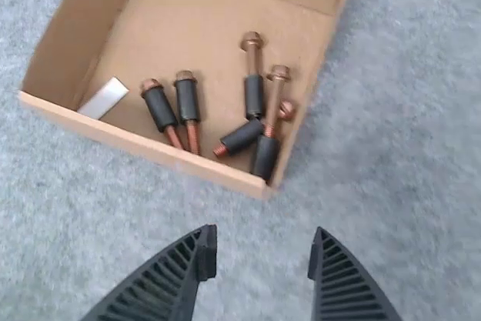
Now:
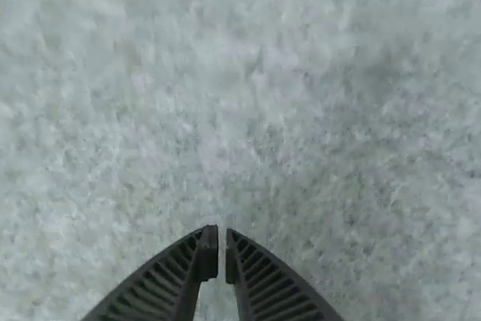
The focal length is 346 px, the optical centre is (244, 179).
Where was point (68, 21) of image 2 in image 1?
[236, 292]
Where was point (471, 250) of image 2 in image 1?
out of view
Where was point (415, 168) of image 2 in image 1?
out of view
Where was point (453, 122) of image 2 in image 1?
out of view
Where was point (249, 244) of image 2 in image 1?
on the gripper
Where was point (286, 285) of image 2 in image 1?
on the gripper
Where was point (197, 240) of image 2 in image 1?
on the gripper
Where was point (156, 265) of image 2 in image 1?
on the gripper
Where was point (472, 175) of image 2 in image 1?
out of view
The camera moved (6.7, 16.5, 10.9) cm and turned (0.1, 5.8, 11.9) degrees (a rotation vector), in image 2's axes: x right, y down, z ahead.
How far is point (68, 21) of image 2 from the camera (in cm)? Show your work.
Match in image 1: (236, 292)
Lens distortion: small
Without the rotation = (236, 292) rotated by (-0.1, -5.8, -11.9) degrees = (225, 296)
Parallax in y = 296 - 21 = 275 px
Pixels from centre = 296 - 179 = 117 px
Depth = (focal length * move down - pixels from centre * move ahead) / parallax = (346 * 16.5 - 117 * 10.9) / 275 = (5709 - 1275.3) / 275 = 4433.7 / 275 = 16.1 cm
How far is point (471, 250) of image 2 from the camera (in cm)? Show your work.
Match in image 1: out of view, so can't triangulate
Depth by eye ≈ 14.7 cm
